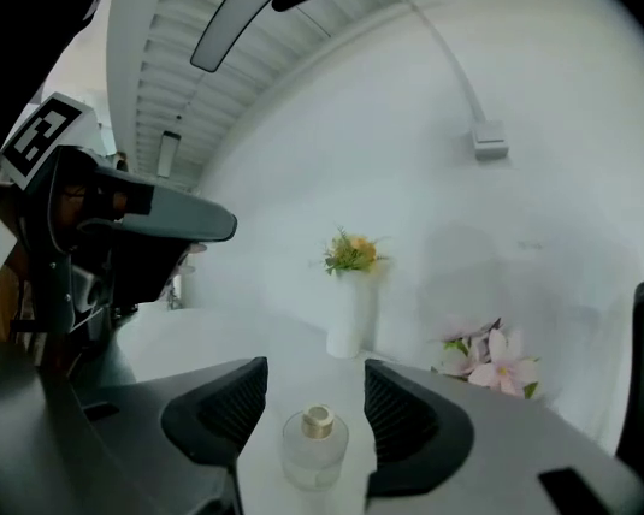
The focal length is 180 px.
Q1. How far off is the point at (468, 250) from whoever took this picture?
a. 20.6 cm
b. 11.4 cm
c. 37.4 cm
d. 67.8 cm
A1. c

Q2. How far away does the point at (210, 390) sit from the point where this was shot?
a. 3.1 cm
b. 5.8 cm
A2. b

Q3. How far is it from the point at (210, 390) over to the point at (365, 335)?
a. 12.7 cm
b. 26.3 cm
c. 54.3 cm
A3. c

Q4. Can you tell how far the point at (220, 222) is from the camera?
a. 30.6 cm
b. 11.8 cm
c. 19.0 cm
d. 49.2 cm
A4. b

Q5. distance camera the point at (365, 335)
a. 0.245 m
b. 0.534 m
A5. b

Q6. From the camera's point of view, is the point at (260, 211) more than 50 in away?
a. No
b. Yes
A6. a

